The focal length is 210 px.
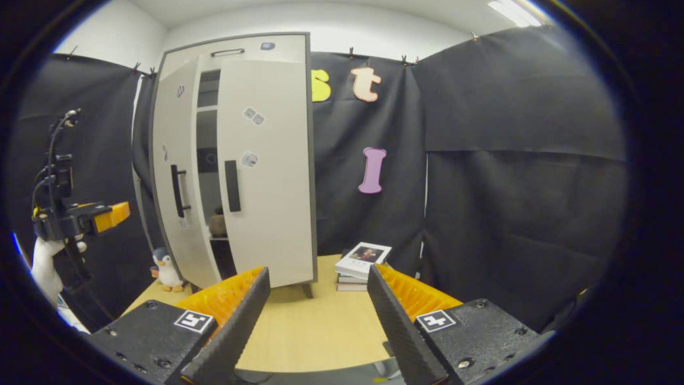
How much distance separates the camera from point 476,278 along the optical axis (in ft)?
2.808

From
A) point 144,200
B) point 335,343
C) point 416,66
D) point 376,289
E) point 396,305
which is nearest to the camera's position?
point 396,305

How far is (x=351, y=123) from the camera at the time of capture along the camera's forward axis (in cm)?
115.3

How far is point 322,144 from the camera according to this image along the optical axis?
3.719 ft

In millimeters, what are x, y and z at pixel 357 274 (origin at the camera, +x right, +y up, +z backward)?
(74, -393, -824)

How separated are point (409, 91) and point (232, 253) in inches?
55.96

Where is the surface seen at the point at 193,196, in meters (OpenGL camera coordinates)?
(-0.349, -0.012, -0.401)

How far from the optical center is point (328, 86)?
1105 mm

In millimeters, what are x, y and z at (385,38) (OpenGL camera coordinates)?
(386, 1313, -1139)

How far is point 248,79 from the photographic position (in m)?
0.450

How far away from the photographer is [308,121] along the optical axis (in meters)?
0.568

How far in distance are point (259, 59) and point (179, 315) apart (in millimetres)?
716

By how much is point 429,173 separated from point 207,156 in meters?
1.259

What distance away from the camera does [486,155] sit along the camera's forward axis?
0.802 m

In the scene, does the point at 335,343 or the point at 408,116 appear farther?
the point at 408,116

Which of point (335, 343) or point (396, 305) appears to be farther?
point (335, 343)

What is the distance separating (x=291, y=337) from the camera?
0.481 m

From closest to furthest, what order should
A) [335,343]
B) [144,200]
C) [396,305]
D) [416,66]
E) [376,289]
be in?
[396,305], [376,289], [335,343], [144,200], [416,66]

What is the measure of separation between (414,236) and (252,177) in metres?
1.190

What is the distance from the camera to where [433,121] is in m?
1.138

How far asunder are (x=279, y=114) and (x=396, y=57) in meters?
1.237

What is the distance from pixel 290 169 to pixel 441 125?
0.972 meters

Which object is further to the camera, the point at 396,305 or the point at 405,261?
the point at 405,261
